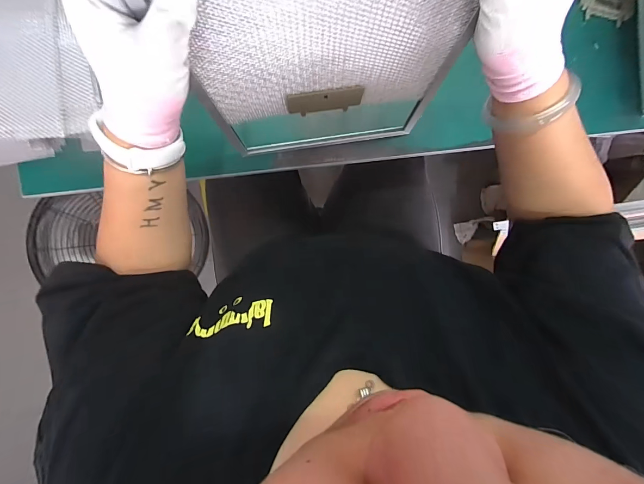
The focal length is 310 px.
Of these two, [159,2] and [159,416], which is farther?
[159,416]

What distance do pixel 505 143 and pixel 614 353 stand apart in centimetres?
20.8

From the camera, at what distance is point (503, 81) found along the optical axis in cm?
24.9

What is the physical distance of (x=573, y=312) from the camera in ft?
0.815

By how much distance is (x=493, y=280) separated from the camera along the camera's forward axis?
1.056 feet

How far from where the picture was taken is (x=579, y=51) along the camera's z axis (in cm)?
47.8

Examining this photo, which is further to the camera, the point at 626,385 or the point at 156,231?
the point at 156,231

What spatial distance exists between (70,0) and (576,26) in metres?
0.649

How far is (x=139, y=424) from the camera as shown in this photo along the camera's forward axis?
0.718ft

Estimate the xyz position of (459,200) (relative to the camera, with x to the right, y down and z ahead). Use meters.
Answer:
(0.549, -0.167, 1.233)

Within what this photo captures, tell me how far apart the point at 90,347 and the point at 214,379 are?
0.400 feet

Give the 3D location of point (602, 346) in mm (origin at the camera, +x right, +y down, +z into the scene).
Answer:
(198, 73, 222)

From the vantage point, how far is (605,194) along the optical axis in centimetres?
32.2

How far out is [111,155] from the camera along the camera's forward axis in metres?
0.254

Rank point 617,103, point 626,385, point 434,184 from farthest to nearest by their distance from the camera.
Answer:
1. point 434,184
2. point 617,103
3. point 626,385

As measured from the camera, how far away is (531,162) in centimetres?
31.4

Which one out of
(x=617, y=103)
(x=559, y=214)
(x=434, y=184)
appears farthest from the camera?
(x=434, y=184)

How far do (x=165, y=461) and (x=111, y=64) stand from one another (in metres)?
0.259

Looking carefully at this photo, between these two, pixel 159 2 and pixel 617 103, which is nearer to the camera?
pixel 159 2

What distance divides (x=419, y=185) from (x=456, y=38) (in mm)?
415

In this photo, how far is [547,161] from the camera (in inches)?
12.01

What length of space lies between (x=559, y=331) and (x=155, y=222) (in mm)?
359

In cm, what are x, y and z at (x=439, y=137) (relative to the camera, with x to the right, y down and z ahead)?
(22.6, -20.2, 59.3)
